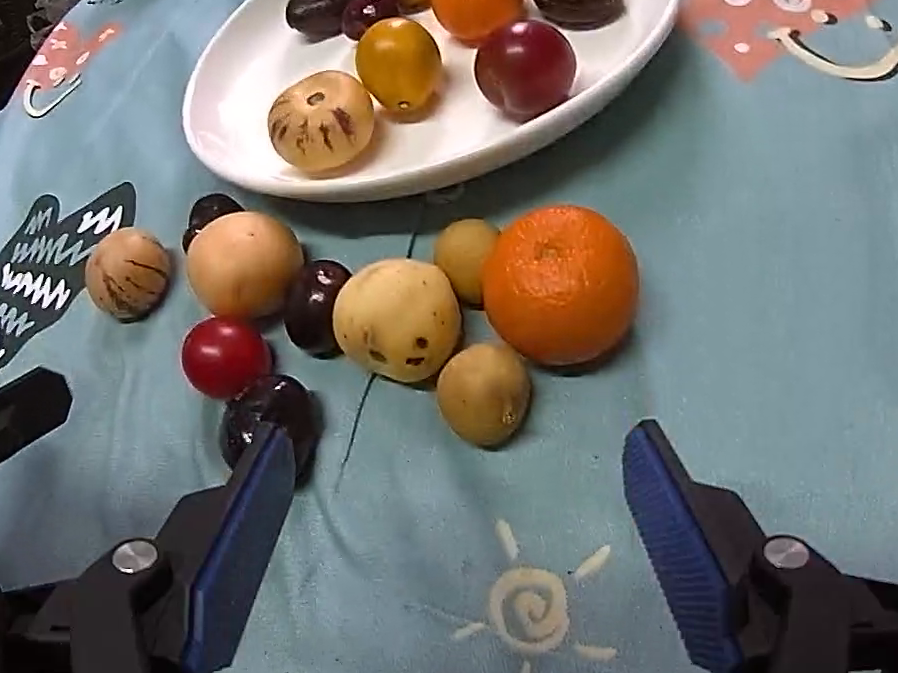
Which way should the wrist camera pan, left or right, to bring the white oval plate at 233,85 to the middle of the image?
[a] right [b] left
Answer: [b] left
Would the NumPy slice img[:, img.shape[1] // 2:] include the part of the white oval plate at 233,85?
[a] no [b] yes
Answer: [a] no
